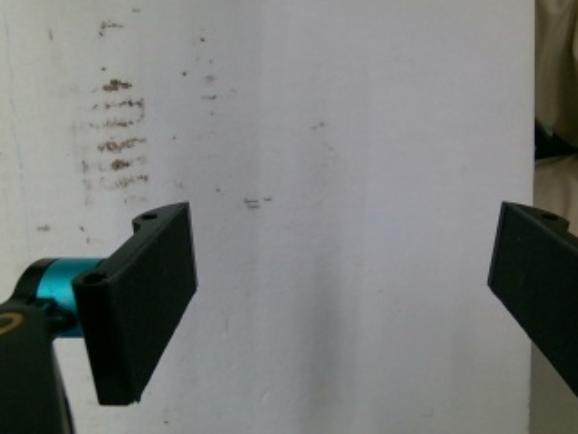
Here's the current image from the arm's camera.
1. What is the depth value of the white sheet at (351, 136)?
Approx. 22.0 cm
2. Please verify whether the lens is less than 40 cm from the spot at (112, 93). Yes or no?
Yes
3. How far back from the lens is the spot at (333, 311)?
Approx. 22.9 cm
4. What's the as-the-crow-flies distance from the spot at (6, 143) to the white sheet at (351, 136)?
Approx. 20.1 cm
5. Looking at this photo, what's the depth of the spot at (46, 232)?
Approx. 23.9 cm
6. Work out how far the spot at (112, 93) is from the spot at (479, 317).
Approx. 24.8 cm
7. Give the depth of the spot at (6, 143) relative to the camera.
Approx. 23.6 cm
